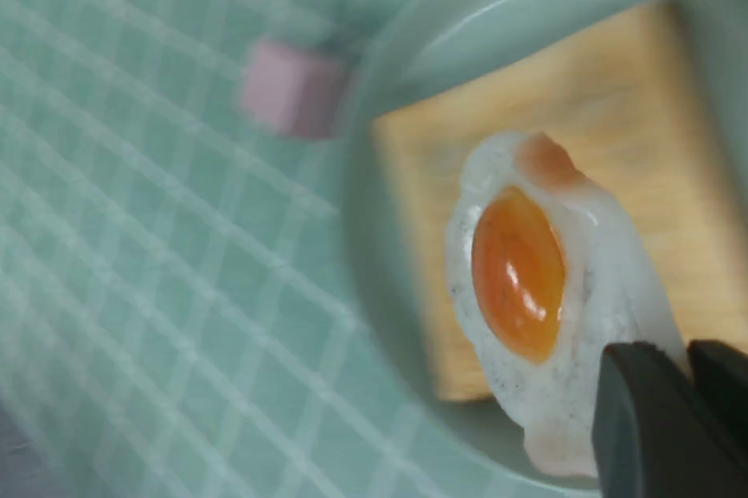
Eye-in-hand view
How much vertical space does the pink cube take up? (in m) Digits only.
0.035
